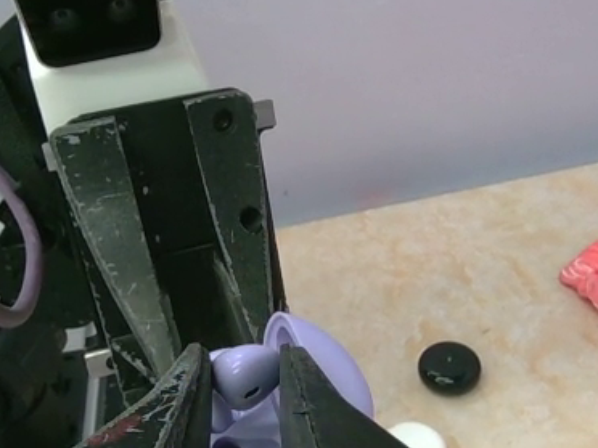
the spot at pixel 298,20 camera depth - 65.7 centimeters
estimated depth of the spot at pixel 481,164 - 79.6 centimeters
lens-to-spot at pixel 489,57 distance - 71.9 centimeters
